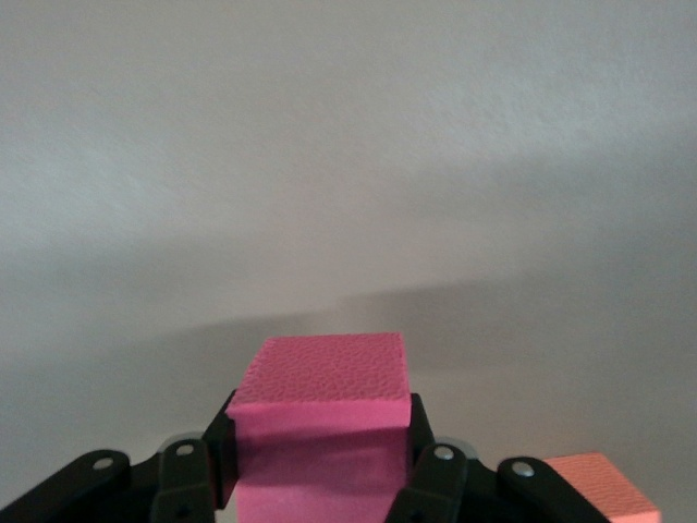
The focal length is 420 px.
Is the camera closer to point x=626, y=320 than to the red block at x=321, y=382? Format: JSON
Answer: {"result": false}
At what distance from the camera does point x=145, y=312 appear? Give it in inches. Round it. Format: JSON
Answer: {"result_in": 11}
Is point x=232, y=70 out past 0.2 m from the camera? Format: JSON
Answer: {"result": true}
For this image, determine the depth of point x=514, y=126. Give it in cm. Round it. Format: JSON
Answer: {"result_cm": 26}
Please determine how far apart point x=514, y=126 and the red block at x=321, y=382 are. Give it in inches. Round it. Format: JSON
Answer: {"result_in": 8}
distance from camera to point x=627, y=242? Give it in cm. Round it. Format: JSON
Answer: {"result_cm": 28}
